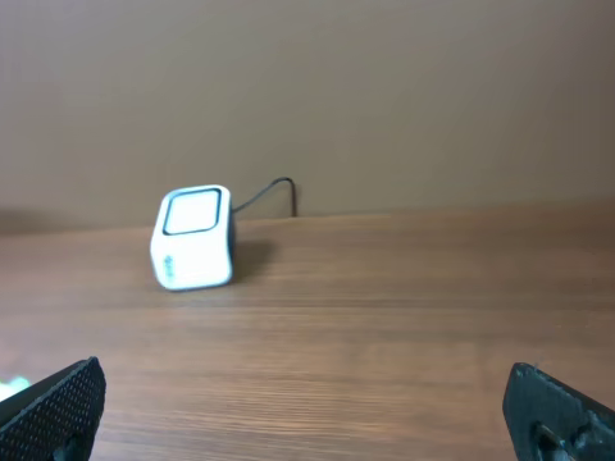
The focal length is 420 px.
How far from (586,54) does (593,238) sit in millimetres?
221

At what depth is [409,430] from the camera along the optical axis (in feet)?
0.948

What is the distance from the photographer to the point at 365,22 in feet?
1.674

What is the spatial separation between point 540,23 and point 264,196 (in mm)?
421

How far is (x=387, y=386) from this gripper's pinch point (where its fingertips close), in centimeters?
25.7

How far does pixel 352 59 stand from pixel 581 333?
39.7 centimetres

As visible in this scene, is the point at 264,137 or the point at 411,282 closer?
the point at 411,282

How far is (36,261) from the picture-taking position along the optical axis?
63.1cm

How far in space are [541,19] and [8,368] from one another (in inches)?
27.28

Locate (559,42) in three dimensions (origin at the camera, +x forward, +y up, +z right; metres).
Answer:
(0.492, 0.224, 0.300)

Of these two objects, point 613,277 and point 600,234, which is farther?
point 600,234

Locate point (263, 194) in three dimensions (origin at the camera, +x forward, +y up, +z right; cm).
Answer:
(64.3, 5.6, -6.8)

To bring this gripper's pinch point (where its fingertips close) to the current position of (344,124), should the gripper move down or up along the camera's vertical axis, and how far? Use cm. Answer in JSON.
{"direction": "up", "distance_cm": 18.1}

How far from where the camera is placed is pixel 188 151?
0.627 meters

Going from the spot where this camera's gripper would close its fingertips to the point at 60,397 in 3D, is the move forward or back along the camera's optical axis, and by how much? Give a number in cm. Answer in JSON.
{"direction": "back", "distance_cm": 1.7}

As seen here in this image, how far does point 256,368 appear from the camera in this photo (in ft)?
1.195

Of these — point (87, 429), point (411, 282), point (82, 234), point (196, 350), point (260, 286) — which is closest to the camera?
point (87, 429)

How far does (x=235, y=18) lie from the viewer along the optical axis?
1.741 ft

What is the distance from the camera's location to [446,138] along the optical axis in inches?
22.18

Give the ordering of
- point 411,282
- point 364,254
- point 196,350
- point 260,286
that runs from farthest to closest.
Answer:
1. point 364,254
2. point 260,286
3. point 411,282
4. point 196,350

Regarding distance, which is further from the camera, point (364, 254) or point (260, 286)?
point (364, 254)

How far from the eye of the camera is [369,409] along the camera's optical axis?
0.310 m

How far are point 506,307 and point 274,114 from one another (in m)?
0.383

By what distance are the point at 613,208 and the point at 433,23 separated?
1.083 feet

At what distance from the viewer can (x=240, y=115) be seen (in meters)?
0.590

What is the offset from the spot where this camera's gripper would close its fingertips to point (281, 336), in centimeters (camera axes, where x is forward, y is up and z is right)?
(30.4, -6.7, -2.4)

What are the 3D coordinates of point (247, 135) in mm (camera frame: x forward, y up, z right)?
(602, 138, -86)
